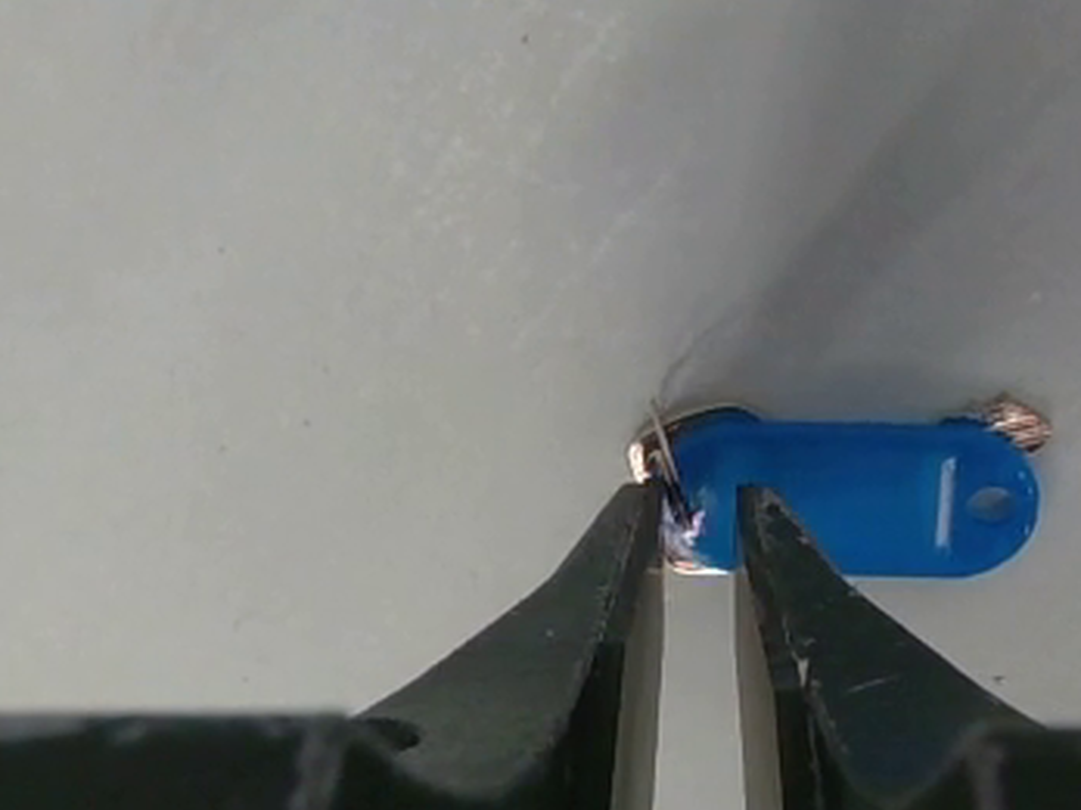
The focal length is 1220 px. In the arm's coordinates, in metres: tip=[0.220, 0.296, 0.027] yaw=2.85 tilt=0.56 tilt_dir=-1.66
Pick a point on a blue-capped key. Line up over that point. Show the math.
Blue-capped key: pixel (896, 501)
Spot straight below the gripper: (707, 475)
Offset right in the picture ≈ 0.025 m
Offset up in the picture ≈ -0.002 m
Picture right, in the arm's axes = (cos(yaw), sin(yaw)) = (cos(2.85), sin(2.85)) = (-0.958, 0.287)
Picture up, in the arm's axes = (-sin(yaw), cos(yaw)) = (-0.287, -0.958)
Move = offset right × picture right + offset up × picture up = 0.025 × (-0.958, 0.287) + (-0.002) × (-0.287, -0.958) = (-0.023, 0.009) m
New position = tip + move = (0.220, 0.296) + (-0.023, 0.009) = (0.197, 0.305) m
Distance to move = √((-0.023)² + 0.009²) = 0.025 m
Lined up to begin with (within 0.02 m)? 0.025 ≥ 0.02, so no
